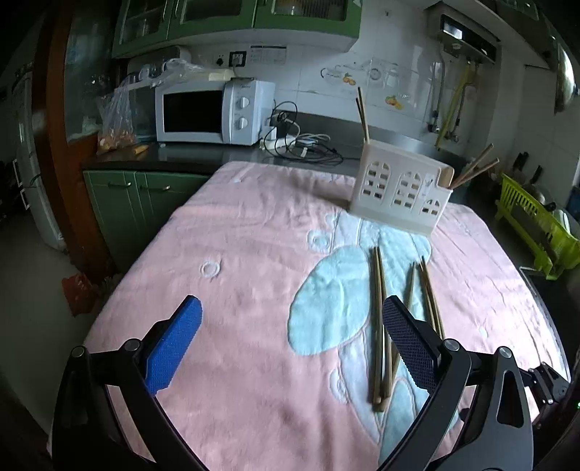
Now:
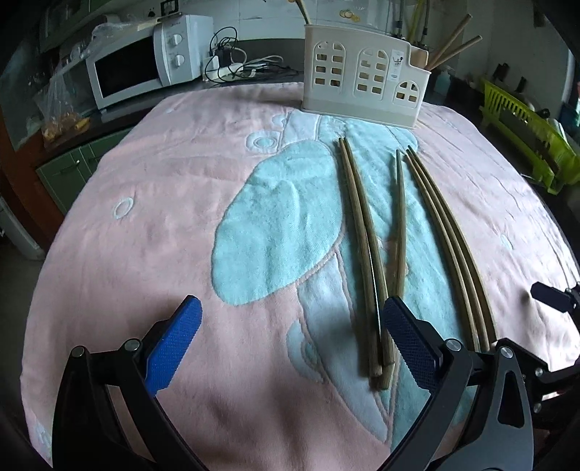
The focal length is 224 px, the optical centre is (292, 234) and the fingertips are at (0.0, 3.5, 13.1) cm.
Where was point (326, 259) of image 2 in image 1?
[356, 336]
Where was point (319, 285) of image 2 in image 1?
[351, 350]
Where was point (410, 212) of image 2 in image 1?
[413, 310]
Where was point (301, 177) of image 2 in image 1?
[346, 278]
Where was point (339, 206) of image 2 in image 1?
[368, 303]
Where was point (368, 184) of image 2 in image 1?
[389, 288]
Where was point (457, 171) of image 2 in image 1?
[457, 276]
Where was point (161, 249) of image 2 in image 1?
[250, 312]
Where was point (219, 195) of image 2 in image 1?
[290, 281]
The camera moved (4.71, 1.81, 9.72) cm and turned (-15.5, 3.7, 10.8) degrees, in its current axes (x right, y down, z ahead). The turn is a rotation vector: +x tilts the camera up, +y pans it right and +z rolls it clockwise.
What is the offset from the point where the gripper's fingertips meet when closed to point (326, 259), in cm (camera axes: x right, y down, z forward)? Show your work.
In image 1: (356, 336)
Lens distortion: too large to triangulate
Depth ≈ 14.8 cm
Right of the camera = (x - centre x) × depth / focal length = (326 - 292) × 14.8 / 224 = 2.2 cm
Down from the camera = (y - centre y) × depth / focal length = (259 - 234) × 14.8 / 224 = 1.7 cm
From the fingertips = (right, down, depth) - fingertips = (2.2, 1.7, 14.8) - (0.0, 3.5, 13.1) = (2.2, -1.8, 1.7) cm
Between the fingers? no
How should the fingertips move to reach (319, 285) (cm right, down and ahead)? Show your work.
In image 1: (351, 350)
Lens distortion: too large to triangulate
Depth ≈ 13.6 cm
Right of the camera = (x - centre x) × depth / focal length = (319 - 292) × 13.6 / 224 = 1.6 cm
Down from the camera = (y - centre y) × depth / focal length = (285 - 234) × 13.6 / 224 = 3.1 cm
From the fingertips = (right, down, depth) - fingertips = (1.6, 3.1, 13.6) - (0.0, 3.5, 13.1) = (1.6, -0.4, 0.5) cm
Between the fingers? maybe
